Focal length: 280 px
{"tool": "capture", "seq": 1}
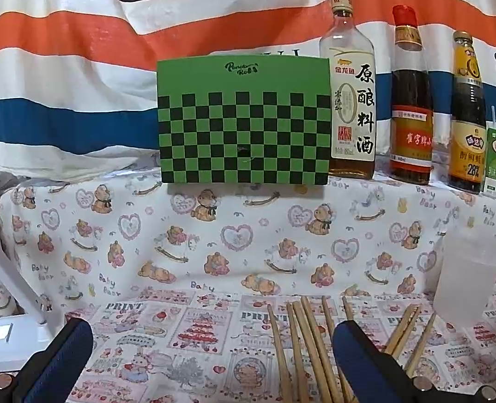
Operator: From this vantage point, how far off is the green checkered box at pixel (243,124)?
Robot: 0.269 metres.
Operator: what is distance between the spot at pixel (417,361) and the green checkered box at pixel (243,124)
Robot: 0.288 metres.
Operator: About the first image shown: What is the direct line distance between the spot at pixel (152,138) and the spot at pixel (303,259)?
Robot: 0.247 metres.
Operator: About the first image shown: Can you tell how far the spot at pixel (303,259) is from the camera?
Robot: 0.325 metres.
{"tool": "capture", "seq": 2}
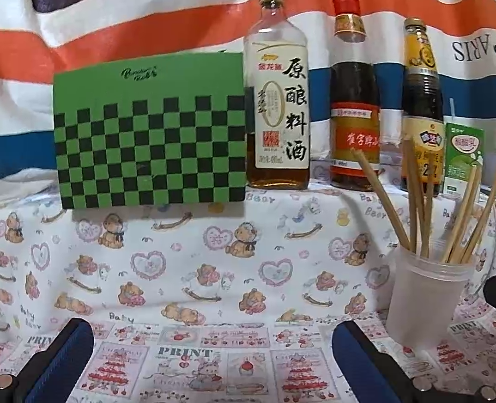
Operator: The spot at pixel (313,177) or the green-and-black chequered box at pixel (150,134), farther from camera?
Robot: The spot at pixel (313,177).
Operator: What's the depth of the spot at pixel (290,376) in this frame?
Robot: 0.213 metres.
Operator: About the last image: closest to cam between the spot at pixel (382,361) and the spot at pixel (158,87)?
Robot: The spot at pixel (382,361).
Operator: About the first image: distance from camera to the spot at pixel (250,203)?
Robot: 0.309 metres.
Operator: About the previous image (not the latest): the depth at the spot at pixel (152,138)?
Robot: 0.360 metres.
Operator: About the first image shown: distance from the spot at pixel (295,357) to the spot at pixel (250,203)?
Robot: 0.164 metres.
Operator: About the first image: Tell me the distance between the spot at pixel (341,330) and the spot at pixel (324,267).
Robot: 0.244 metres.
